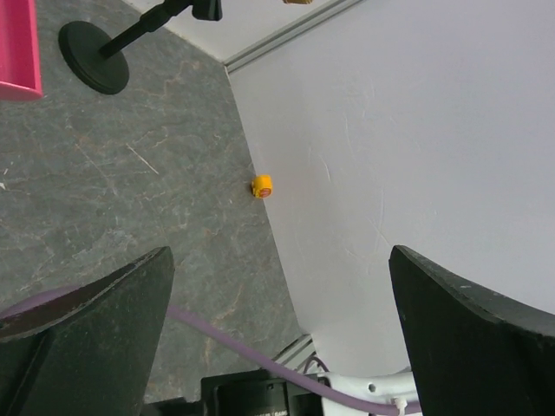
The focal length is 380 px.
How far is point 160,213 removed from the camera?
592 millimetres

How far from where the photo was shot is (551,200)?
27.54 inches

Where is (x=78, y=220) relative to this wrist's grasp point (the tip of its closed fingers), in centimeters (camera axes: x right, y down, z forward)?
(-24.5, -0.4, 31.3)

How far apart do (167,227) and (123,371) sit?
509 mm

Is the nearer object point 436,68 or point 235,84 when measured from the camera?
point 436,68

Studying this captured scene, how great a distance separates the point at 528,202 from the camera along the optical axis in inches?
28.21

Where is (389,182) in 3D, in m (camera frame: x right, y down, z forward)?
(0.252, -0.057, 0.834)

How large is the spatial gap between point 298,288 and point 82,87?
62.9cm

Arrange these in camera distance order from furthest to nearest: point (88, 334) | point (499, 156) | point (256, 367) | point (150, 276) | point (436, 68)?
point (436, 68)
point (499, 156)
point (256, 367)
point (150, 276)
point (88, 334)

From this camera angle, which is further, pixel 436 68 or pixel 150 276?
pixel 436 68

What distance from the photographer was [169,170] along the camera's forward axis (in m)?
0.646

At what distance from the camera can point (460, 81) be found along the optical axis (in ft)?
2.544

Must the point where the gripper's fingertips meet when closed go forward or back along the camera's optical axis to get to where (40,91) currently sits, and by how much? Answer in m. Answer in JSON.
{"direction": "forward", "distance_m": 0.181}

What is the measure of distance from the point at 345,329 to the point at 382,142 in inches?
17.38

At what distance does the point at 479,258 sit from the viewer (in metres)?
0.752

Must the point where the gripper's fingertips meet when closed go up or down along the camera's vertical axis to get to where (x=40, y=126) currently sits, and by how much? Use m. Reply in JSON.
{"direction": "up", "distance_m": 0.118}

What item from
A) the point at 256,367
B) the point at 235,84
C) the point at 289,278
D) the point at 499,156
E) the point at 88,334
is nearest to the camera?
the point at 88,334

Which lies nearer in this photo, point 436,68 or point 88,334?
point 88,334

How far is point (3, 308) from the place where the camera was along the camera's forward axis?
0.362 meters

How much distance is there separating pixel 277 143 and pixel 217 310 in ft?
1.566

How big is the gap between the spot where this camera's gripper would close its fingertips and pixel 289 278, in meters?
0.802

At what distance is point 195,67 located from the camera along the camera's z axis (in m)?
0.835

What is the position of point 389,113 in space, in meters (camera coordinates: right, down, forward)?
(0.253, -0.212, 0.838)

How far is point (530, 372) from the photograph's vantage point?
2.52 inches

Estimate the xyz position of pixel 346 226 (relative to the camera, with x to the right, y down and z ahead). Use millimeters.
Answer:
(162, 44, 876)

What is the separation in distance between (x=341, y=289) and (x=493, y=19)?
658 mm

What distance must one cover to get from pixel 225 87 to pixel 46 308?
911 millimetres
